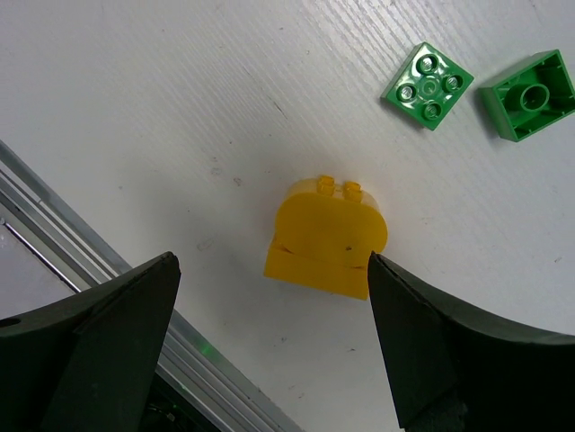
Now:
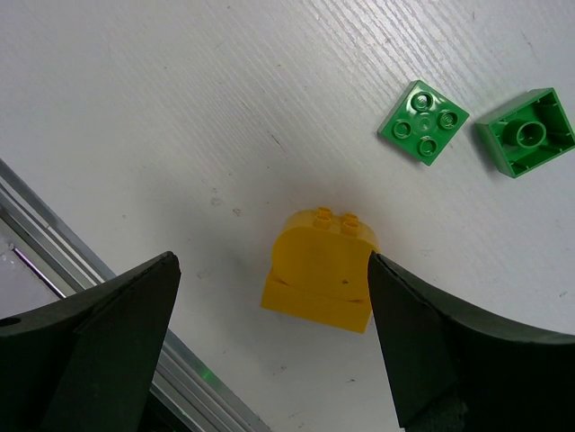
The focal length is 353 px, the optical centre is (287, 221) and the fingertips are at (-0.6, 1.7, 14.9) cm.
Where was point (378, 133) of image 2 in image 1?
[382, 99]
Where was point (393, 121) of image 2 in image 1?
[398, 84]
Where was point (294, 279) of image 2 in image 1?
[298, 247]
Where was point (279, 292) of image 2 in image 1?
[283, 260]
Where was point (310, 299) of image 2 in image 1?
[313, 266]
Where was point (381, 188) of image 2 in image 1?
[383, 155]
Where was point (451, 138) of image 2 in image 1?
[455, 102]
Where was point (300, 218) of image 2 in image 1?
[303, 185]
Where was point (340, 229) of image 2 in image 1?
[344, 196]
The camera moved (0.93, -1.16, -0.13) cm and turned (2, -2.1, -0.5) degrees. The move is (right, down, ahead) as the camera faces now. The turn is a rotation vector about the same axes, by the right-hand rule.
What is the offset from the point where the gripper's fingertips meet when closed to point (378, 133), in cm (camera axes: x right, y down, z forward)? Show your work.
Same point in image 1: (382, 99)
Lens distortion: small
Corrected for the turn = (382, 99) rotated by (-2, 2.1, 0.5) degrees = (396, 112)
Disparity in y = 112 - 133 = -21 px
Pixels from centre = 112 - 221 = -109 px
Depth = (focal length · move down - pixels from centre · move ahead) / disparity = (353 · (-1.16) - (-109) · (-0.13)) / (-21) = (-409.48 - 14.17) / (-21) = -423.65 / (-21) = 20.2 cm
Right of the camera = (x - centre x) · depth / focal length = (378 - 287) · 20.2 / 353 = 5.2 cm
Down from the camera = (y - centre y) · depth / focal length = (133 - 221) · 20.2 / 353 = -5.0 cm
From the fingertips = (right, down, depth) - fingertips = (5.2, -5.0, 20.2) - (-0.6, 1.7, 14.9) = (5.8, -6.7, 5.3) cm
Would closing now pinch that exact spot? no
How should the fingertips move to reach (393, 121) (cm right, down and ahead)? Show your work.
Same point in image 1: (398, 84)
Lens distortion: small
Corrected for the turn = (398, 84) rotated by (-2, 2.1, 0.5) degrees = (412, 97)
Disparity in y = 97 - 121 = -24 px
Pixels from centre = 97 - 221 = -124 px
Depth = (focal length · move down - pixels from centre · move ahead) / disparity = (353 · (-1.16) - (-124) · (-0.13)) / (-24) = (-409.48 - 16.12) / (-24) = -425.6 / (-24) = 17.7 cm
Right of the camera = (x - centre x) · depth / focal length = (393 - 287) · 17.7 / 353 = 5.3 cm
Down from the camera = (y - centre y) · depth / focal length = (121 - 221) · 17.7 / 353 = -5.0 cm
From the fingertips = (right, down, depth) - fingertips = (5.3, -5.0, 17.7) - (-0.6, 1.7, 14.9) = (5.9, -6.7, 2.8) cm
Would closing now pinch that exact spot? no
